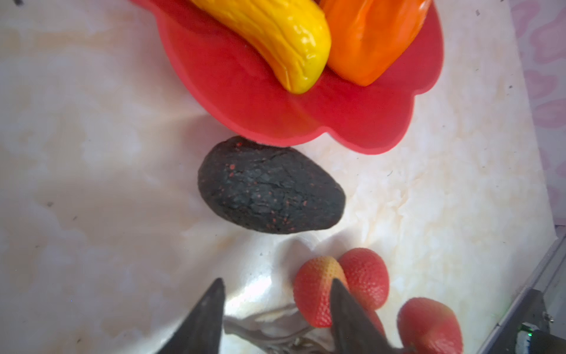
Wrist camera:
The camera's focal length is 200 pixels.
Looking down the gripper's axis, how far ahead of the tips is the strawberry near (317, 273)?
Approx. 0.024 meters
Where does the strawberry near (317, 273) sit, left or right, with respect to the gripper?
Right
